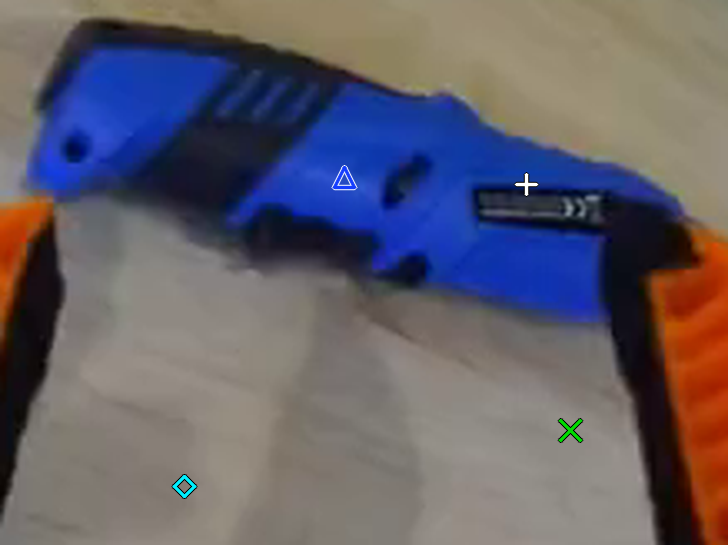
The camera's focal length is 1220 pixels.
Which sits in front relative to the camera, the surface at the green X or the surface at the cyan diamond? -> surface at the cyan diamond
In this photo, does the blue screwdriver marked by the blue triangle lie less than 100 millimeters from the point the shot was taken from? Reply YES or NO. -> NO.
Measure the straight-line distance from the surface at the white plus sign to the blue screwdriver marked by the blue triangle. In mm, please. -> 49
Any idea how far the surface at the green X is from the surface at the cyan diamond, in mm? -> 125
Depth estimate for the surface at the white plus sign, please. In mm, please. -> 302
